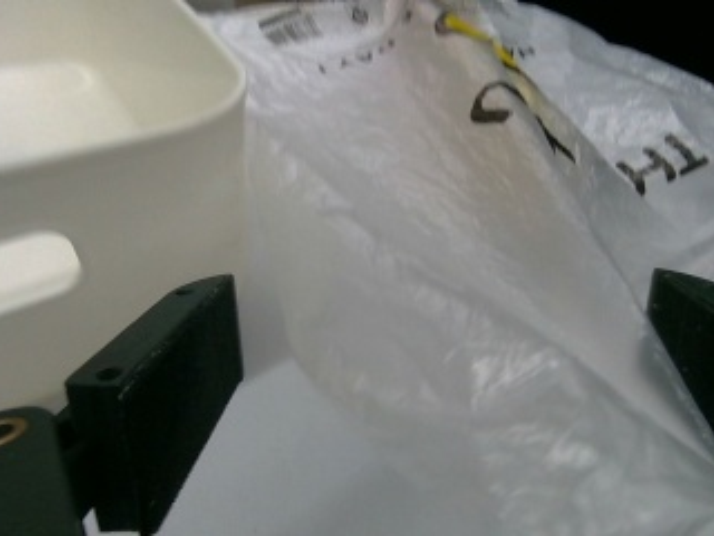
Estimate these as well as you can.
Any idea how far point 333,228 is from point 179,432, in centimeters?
Estimated: 16.9 centimeters.
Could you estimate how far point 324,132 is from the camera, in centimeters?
30.1 centimeters or so.
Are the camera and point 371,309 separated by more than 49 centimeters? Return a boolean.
False
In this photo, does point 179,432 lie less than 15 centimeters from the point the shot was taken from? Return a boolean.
True
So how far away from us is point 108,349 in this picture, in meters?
It's 0.073 meters away.
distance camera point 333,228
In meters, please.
Approximately 0.240 meters.
